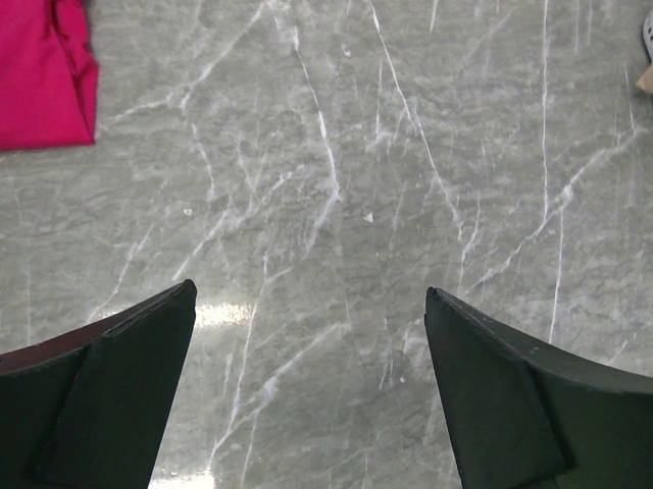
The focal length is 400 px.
deeper of the spot at pixel [394, 287] and the spot at pixel [69, 436]:
spot at pixel [394, 287]
depth to the spot at pixel [503, 222] (inches):
16.7
camera depth of the spot at pixel [452, 228] (inches):
16.3
lens-to-spot at pixel [494, 278] distance (inches):
16.0
est. distance the spot at pixel [494, 278] to the spot at pixel [248, 377] (inches):
10.2
the spot at pixel [394, 287] / the spot at pixel [503, 222] distance (inches):
5.6
larger camera distance the spot at pixel [512, 467] or the spot at pixel [248, 377]:
spot at pixel [248, 377]
